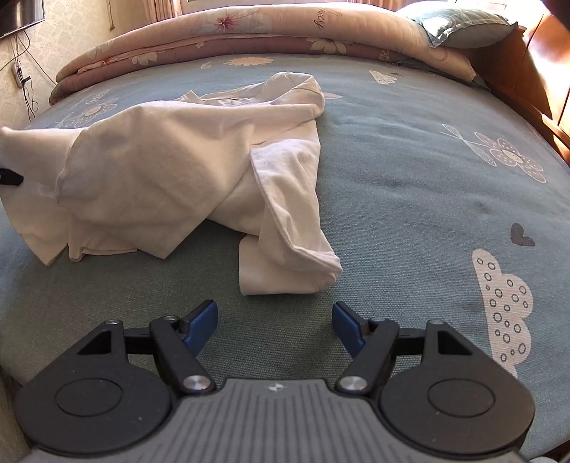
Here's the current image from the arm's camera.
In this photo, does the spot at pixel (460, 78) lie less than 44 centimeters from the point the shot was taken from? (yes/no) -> No
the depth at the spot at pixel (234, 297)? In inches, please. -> The camera is 6.9 inches from the spot at pixel (234, 297).
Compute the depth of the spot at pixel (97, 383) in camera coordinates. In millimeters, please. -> Around 48 millimeters.
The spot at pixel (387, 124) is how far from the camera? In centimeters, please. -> I'd say 33.9 centimeters.
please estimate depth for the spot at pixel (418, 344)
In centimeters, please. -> Estimated at 8.3 centimeters.
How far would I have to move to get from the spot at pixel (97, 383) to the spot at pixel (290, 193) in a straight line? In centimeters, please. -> Best guess: 15.0 centimeters.
